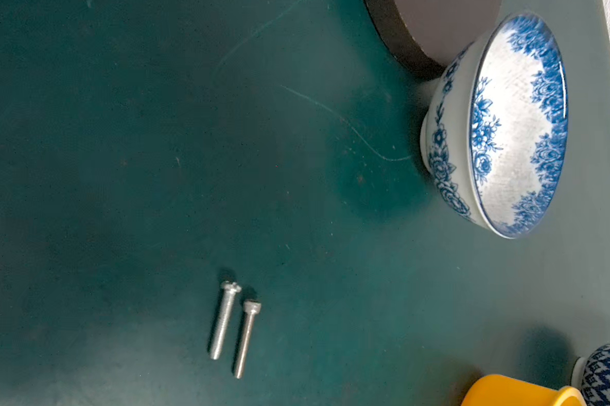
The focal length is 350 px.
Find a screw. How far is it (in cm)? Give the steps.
Pixel: (230, 289)
Edge pixels: (218, 358), (232, 281)
Apparent size = sqrt((232 - 218)^2 + (358 - 281)^2) = 78 px
True size ≈ 3.3 cm
Depth = focal length * true size / apparent size = 350 * 3.3 / 78 = 14.8 cm
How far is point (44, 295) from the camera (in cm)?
11.8
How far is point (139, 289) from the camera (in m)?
0.135
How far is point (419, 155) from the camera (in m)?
0.227
